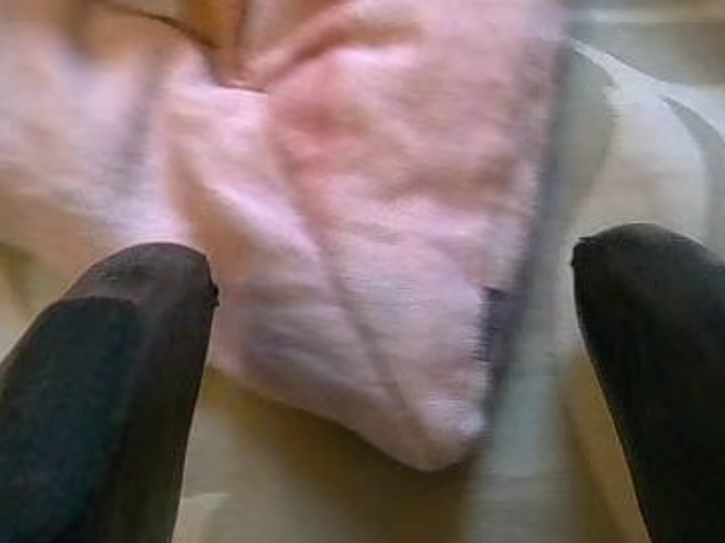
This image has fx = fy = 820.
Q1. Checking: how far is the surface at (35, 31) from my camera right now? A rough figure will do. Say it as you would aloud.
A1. one hundred eighteen millimetres

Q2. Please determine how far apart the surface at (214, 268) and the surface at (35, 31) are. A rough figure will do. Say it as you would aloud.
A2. forty-six millimetres

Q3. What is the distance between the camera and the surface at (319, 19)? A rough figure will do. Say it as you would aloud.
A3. one hundred twelve millimetres

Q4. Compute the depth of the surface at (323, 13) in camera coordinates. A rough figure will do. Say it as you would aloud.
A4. one hundred twelve millimetres

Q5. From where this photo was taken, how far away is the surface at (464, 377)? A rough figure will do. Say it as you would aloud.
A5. one hundred one millimetres

